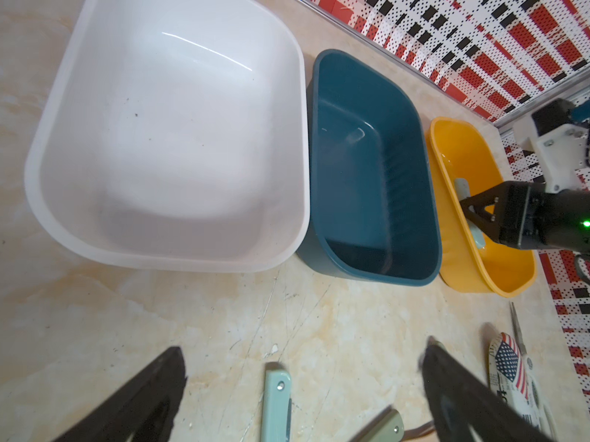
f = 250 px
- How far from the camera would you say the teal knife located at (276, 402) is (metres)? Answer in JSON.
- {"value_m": 0.200}
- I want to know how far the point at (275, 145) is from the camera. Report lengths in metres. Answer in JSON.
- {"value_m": 0.268}
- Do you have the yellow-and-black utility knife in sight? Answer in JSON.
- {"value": false}
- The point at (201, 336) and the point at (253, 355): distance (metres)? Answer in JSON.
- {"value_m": 0.046}
